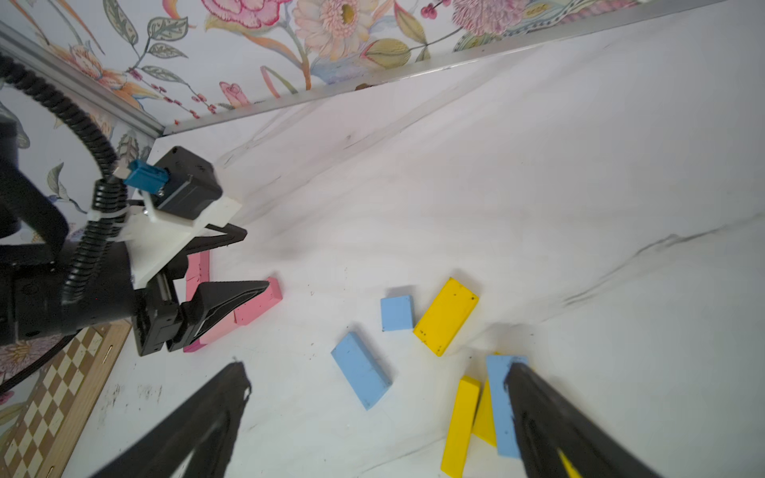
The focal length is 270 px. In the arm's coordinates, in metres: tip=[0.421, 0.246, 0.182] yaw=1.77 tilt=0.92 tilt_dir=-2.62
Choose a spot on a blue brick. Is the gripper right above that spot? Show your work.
Blue brick: pixel (501, 405)
Going straight down, the gripper lands at: (447, 362)
Error right in the picture ≈ 0.040 m
Error up in the picture ≈ -0.024 m
Picture right, in the arm's axes = (cos(yaw), sin(yaw)) = (cos(1.77), sin(1.77)) = (-0.198, 0.980)
Picture up, in the arm's axes = (-sin(yaw), cos(yaw)) = (-0.980, -0.198)
Move = error right × picture right + error up × picture up = 0.040 × (-0.198, 0.980) + (-0.024) × (-0.980, -0.198) = (0.016, 0.044) m
Target = tip + move = (0.421, 0.246) + (0.016, 0.044) = (0.437, 0.290) m
Length of the move = √(0.016² + 0.044²) = 0.047 m
Lined up (within 0.02 m)? 0.047 ≥ 0.02, so no
